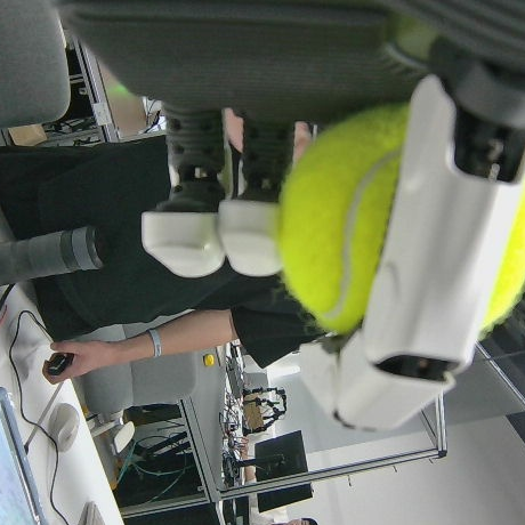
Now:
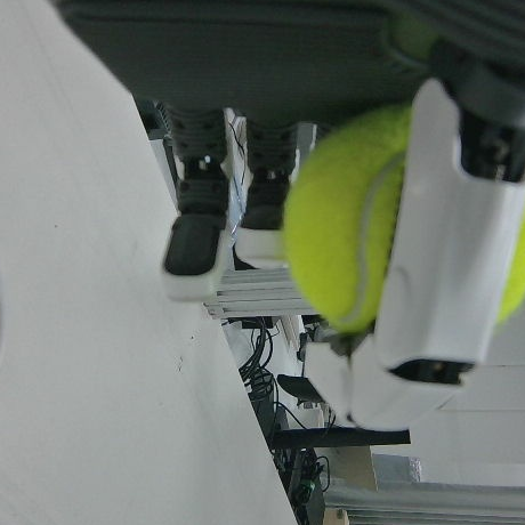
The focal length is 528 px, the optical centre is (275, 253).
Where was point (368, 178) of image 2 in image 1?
moved
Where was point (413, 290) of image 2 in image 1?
moved
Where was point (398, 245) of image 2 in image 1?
moved
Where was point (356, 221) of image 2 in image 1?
moved
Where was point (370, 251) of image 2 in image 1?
moved
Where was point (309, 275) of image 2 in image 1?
moved
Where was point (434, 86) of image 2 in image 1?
on the gripper
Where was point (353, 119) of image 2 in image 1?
on the gripper
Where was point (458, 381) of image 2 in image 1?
on the gripper
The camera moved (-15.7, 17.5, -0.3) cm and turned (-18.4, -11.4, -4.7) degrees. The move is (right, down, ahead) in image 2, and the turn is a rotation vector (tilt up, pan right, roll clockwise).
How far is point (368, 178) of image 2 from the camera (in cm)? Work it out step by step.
Same point in image 1: it moved, so can't triangulate
Estimated depth ≈ 8.8 cm
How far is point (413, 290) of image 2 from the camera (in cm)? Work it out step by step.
Same point in image 1: it moved, so can't triangulate
Estimated depth ≈ 7.7 cm
